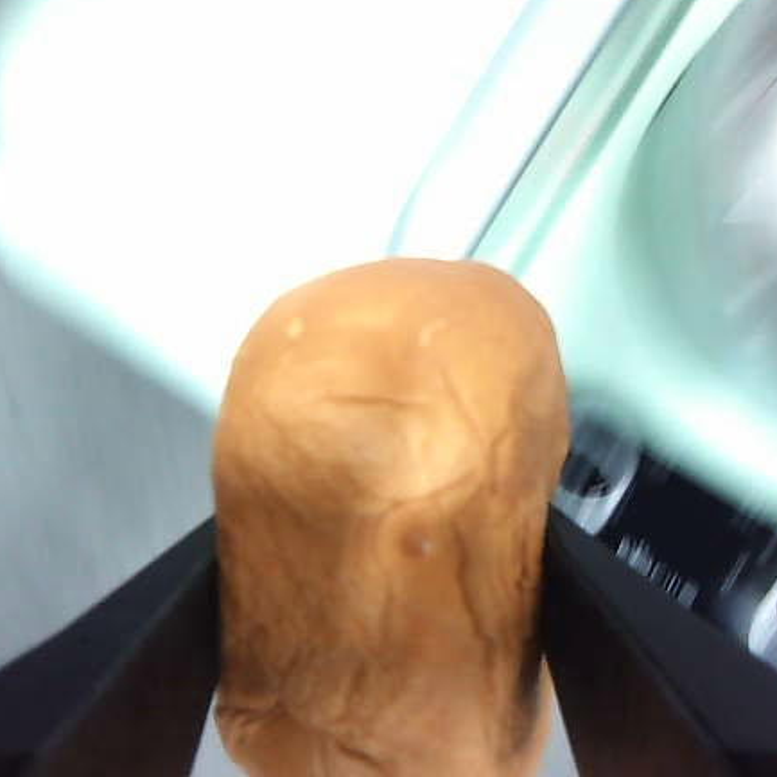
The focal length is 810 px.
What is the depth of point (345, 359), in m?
0.097
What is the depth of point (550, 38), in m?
0.211
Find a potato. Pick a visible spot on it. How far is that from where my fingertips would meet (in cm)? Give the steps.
Where the fingertips would meet: at (385, 538), depth ≈ 12.3 cm
Potato: at (392, 510), depth ≈ 9.3 cm
Forward = object depth − fingertip depth = 9.3 − 12.3 = -3.0 cm
Right of the fingertips ≈ 0.1 cm
Down from the fingertips ≈ -1.0 cm
Distance = √(forward² + right² + down²) = √((-3.0)² + 0.1² + (-1.0)²) = 3.2 cm
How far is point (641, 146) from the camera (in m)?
0.269
